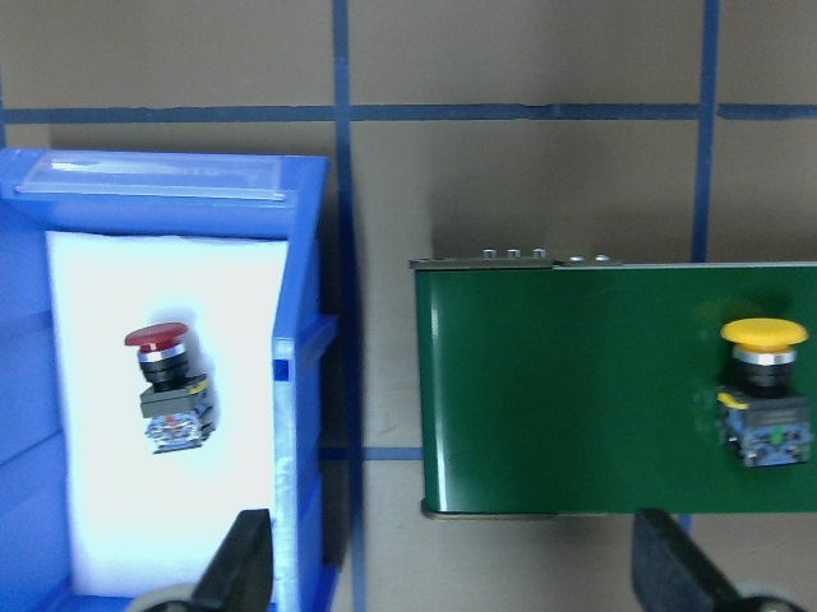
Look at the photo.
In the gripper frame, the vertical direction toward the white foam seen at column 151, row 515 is down.
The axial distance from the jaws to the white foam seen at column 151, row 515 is 9 inches.
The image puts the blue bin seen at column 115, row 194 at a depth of 14 inches.
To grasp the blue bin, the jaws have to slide left.
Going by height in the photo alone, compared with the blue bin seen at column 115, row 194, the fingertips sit lower.
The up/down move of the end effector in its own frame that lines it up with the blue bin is 4 inches up.
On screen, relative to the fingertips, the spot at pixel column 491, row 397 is higher.
